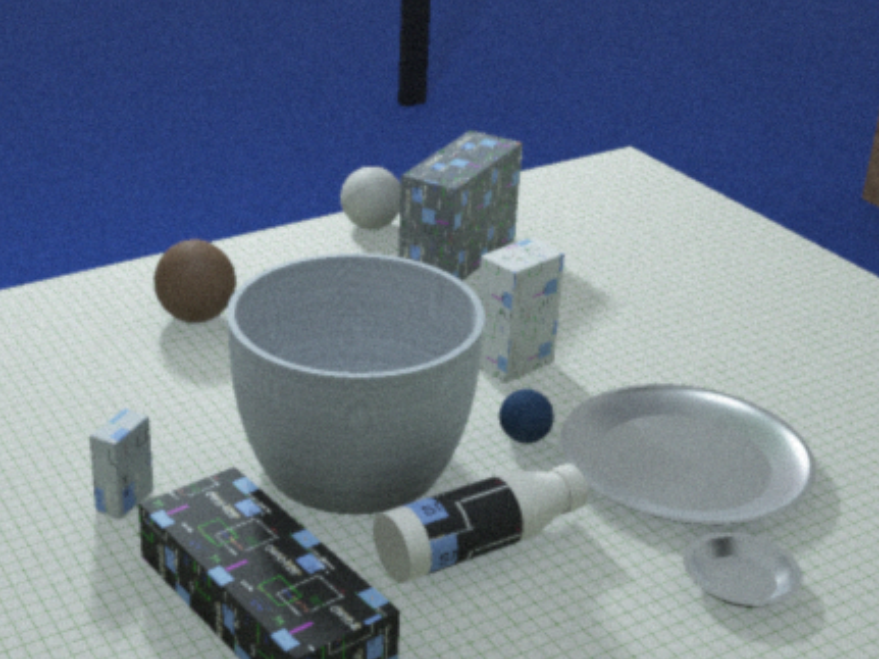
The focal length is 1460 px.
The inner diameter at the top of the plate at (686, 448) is 163 millimeters.
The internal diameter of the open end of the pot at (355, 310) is 158 millimeters.
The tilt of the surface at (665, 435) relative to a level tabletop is 0°.
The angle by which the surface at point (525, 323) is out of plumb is 0°.
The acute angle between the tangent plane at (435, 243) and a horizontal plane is 90°.
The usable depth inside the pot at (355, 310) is 116 millimeters.
